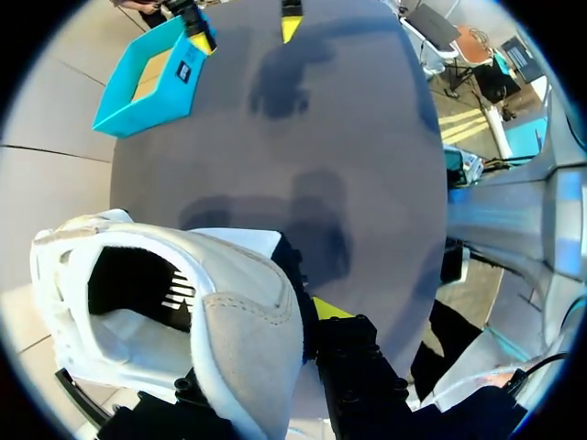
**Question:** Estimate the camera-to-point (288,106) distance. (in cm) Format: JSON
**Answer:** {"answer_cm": 37.0}

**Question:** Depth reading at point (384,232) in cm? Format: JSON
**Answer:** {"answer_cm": 37.7}

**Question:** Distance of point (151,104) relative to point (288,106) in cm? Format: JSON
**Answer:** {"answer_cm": 31.5}

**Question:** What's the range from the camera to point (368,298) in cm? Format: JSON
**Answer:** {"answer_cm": 39.0}

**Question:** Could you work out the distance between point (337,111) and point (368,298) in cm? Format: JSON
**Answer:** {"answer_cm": 42.0}

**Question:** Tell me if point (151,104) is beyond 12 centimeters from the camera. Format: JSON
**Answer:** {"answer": true}

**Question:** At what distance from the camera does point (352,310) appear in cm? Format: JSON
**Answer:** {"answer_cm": 39.4}

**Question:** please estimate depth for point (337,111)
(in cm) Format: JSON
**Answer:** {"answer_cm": 36.4}

